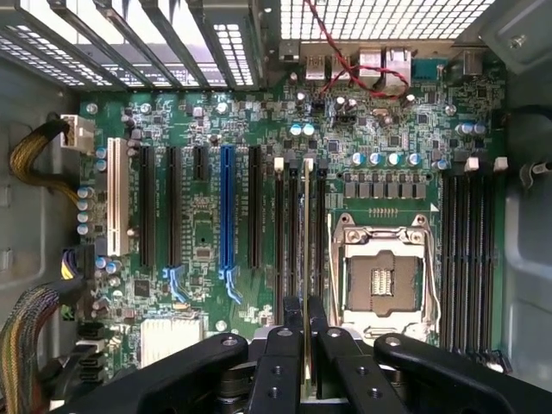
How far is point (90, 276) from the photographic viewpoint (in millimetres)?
251

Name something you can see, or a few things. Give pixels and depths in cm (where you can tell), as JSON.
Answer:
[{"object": "socket", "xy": [384, 279], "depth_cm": 25.2}, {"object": "ram", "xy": [305, 243]}]

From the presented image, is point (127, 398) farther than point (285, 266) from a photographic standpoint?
No

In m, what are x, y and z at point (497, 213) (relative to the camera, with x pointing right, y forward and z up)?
(0.165, 0.250, -0.002)

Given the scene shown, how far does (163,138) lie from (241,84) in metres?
0.072

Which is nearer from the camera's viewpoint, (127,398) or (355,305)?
(127,398)

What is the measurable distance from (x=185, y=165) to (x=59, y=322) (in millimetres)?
149

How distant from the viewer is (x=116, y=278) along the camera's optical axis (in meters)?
0.258

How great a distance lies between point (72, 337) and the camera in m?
0.255

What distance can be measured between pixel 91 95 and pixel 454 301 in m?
0.315

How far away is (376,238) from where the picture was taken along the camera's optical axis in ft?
0.811

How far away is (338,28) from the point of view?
0.201m

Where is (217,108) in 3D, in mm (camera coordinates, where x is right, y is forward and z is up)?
(-43, 254, 77)

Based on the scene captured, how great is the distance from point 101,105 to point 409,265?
0.858 ft

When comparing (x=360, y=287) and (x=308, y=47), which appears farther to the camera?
(x=360, y=287)

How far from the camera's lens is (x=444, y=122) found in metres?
0.251

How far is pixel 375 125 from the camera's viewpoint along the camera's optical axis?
25.2 cm

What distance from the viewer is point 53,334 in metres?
0.247
